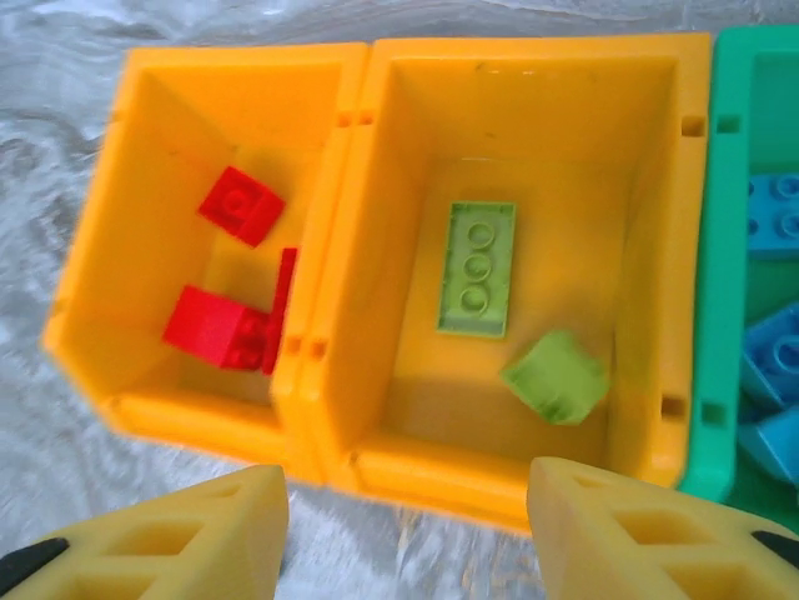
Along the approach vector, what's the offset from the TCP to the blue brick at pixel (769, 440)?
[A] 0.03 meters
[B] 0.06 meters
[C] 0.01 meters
B
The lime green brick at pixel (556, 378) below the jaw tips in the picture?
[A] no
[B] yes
A
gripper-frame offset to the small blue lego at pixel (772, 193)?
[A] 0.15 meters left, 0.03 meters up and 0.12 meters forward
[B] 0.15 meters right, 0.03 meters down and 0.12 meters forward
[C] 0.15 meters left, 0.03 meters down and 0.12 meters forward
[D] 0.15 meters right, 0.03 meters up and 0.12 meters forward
D
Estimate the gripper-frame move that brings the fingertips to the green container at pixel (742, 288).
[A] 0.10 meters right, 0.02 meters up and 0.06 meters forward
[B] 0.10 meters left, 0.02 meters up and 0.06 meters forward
A
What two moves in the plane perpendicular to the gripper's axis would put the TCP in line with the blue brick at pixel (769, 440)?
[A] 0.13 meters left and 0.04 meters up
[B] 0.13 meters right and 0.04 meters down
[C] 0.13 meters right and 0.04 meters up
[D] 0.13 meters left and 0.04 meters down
B
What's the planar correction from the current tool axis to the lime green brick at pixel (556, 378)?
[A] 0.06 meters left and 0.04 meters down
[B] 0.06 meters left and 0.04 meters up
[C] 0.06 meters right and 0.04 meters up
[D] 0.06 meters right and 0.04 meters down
D
